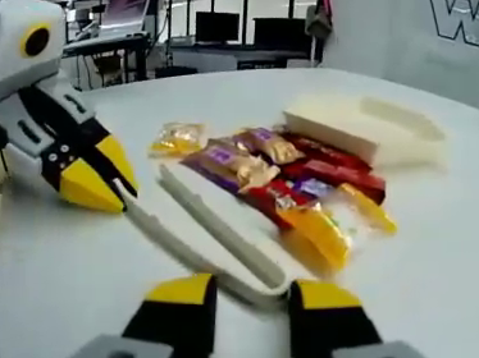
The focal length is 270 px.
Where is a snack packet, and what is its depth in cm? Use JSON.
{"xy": [179, 140], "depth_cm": 25.9}
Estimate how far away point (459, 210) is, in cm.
18.0
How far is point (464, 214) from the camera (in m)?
0.175
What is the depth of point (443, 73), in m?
1.930
